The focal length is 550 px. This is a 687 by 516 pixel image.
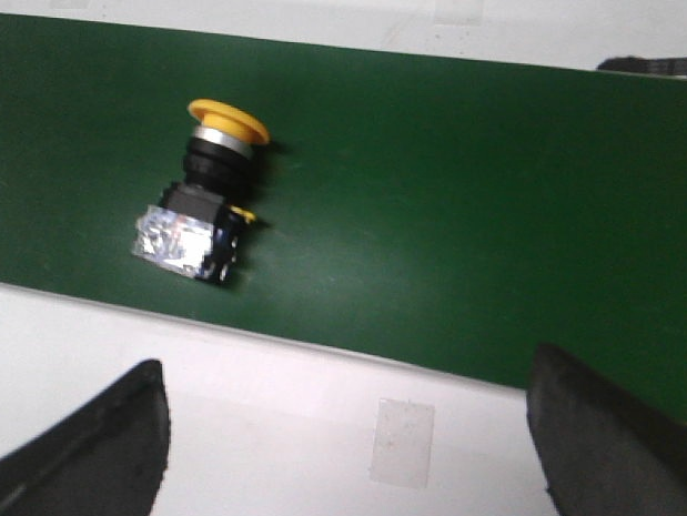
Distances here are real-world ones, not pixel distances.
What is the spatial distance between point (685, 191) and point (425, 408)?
16.5 cm

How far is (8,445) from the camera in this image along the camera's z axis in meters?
0.33

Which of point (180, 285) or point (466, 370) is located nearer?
point (466, 370)

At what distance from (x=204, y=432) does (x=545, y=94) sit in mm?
254

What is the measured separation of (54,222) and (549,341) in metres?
0.24

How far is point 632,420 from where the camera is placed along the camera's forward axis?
0.274ft

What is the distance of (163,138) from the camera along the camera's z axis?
28.1 centimetres

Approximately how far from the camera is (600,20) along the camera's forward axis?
337mm

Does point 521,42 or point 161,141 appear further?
point 521,42

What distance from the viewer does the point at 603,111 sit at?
9.98 inches

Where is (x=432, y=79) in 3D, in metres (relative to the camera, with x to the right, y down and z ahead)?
(0.044, -0.088, 0.268)

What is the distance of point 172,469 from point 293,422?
0.07m

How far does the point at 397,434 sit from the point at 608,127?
0.19m

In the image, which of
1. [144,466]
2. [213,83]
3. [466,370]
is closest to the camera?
[144,466]

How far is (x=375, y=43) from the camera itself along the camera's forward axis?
353mm

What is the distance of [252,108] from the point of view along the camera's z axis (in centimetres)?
27.8

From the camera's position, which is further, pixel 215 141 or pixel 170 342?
pixel 170 342

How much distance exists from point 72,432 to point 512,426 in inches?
10.09

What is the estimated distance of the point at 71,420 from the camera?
0.290 feet

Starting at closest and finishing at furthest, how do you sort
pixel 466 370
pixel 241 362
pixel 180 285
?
pixel 466 370
pixel 180 285
pixel 241 362

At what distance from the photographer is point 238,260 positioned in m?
0.26

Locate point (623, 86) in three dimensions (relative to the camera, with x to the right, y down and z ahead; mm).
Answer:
(130, -80, 254)

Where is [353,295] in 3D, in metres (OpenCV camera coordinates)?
(0.005, 0.017, 0.251)
